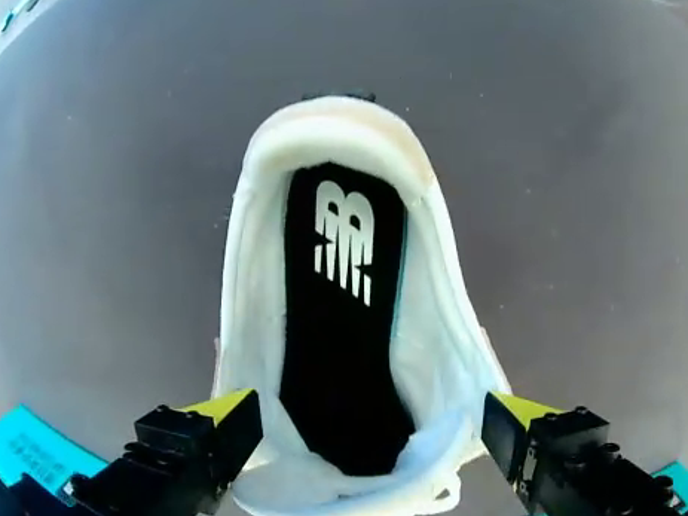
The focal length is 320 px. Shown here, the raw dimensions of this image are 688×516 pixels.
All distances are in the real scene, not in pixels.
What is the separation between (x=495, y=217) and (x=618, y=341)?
16.9 centimetres

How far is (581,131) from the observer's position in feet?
0.56

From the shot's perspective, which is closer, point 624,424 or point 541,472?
point 541,472

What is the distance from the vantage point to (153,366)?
0.726 ft

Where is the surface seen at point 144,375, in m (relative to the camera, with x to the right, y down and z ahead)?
(-0.179, 0.099, 0.224)

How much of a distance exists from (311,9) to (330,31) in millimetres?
28

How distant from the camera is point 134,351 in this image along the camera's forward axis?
222 millimetres

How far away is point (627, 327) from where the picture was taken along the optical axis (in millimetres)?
185

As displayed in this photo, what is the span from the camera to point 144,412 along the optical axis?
231mm

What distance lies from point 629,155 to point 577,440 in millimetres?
247

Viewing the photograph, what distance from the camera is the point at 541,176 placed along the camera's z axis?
0.18 m

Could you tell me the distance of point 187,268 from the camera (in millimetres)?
207

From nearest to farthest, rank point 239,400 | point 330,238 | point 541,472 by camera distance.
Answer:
point 541,472, point 239,400, point 330,238

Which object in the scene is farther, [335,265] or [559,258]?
[559,258]

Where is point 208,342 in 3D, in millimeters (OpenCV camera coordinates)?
(-102, 61, 213)

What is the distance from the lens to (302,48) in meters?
0.18

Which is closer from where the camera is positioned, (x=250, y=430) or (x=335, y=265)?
(x=250, y=430)

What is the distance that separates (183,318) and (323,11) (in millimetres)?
247

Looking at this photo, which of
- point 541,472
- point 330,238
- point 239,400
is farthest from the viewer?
point 330,238

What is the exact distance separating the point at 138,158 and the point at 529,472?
288 mm

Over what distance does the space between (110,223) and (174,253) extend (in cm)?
7.6

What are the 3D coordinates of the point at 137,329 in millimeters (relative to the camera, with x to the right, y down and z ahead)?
(-175, 56, 218)

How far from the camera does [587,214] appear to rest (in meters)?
0.18
